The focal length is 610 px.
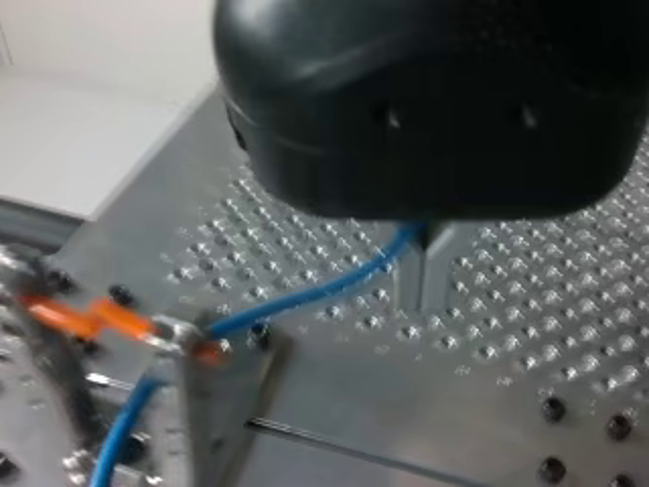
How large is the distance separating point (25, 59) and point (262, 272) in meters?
1.64

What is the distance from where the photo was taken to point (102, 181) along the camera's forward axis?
1425 millimetres

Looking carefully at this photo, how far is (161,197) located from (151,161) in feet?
0.12

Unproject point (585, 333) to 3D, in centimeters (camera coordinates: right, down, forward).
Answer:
(13.7, 4.8, 31.5)

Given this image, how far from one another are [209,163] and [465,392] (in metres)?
0.21

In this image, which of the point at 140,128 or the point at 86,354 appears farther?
the point at 140,128

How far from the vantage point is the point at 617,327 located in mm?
318

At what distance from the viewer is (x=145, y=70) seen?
161.3 centimetres

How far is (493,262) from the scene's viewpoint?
34.7cm

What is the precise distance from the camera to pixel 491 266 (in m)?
0.34

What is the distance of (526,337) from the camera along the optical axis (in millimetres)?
308

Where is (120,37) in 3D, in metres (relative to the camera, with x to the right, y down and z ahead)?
(-0.494, -0.501, 1.569)

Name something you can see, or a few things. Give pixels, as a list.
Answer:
- blue cable [311, 297]

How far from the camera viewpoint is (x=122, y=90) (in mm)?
1673

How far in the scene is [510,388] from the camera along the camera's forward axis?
0.28 m

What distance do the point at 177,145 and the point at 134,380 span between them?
0.587ft

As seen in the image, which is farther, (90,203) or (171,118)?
(171,118)

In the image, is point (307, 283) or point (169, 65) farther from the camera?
point (169, 65)
